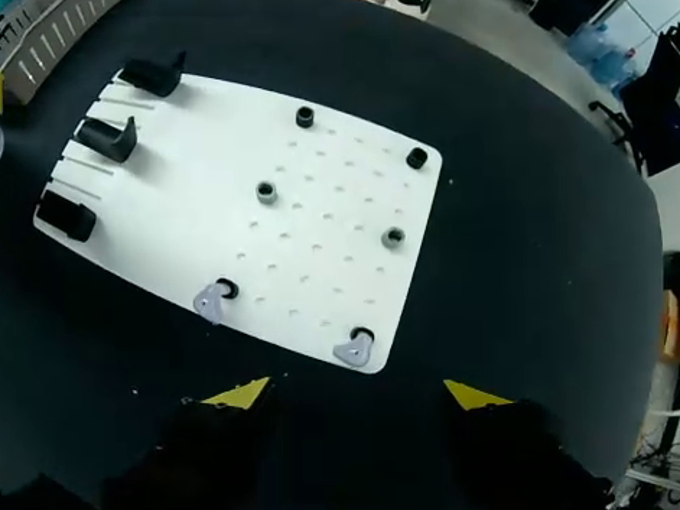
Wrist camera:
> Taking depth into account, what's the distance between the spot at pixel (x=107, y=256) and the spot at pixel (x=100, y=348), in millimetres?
Approx. 63 mm
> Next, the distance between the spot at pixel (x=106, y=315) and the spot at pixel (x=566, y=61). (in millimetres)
Approx. 2851 mm
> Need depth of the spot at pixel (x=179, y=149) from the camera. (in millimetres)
Approx. 180 mm
